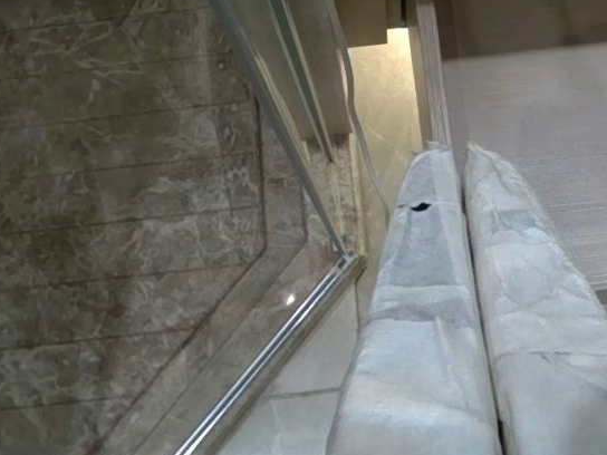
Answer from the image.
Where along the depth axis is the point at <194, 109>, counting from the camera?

1074 millimeters

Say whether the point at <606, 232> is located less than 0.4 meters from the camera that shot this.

no

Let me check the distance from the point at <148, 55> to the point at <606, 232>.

719 millimeters

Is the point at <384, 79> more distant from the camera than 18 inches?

yes

